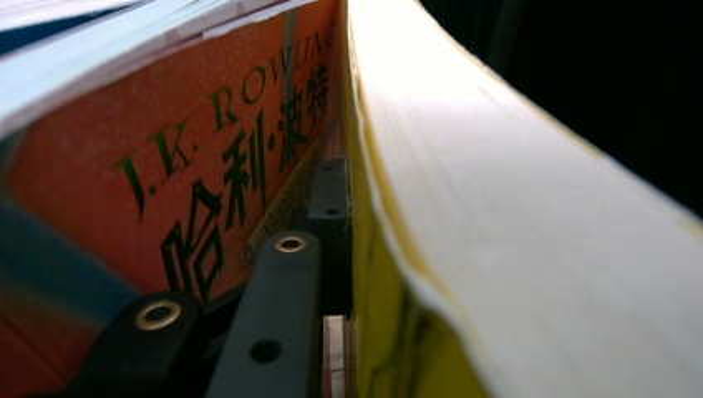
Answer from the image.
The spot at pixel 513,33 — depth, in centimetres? 115.4 centimetres
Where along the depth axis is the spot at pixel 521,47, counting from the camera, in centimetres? 116.6 centimetres
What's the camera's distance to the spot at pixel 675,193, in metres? 0.919 metres
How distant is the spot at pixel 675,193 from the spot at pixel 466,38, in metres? 1.613 metres
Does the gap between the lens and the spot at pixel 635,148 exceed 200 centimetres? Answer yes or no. No
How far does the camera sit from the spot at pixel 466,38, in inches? 86.7 inches
